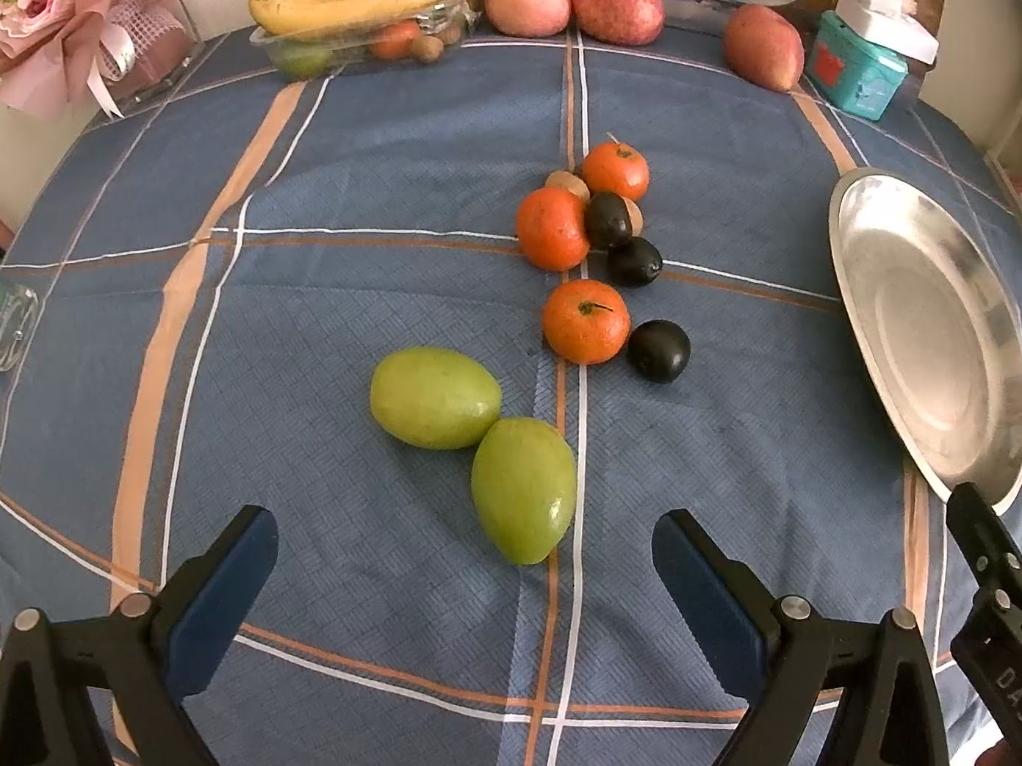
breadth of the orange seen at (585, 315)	37 mm.
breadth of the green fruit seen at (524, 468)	37 mm.
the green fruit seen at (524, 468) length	53 mm.
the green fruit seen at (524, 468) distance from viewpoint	151 mm.
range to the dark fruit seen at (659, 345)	174 mm.
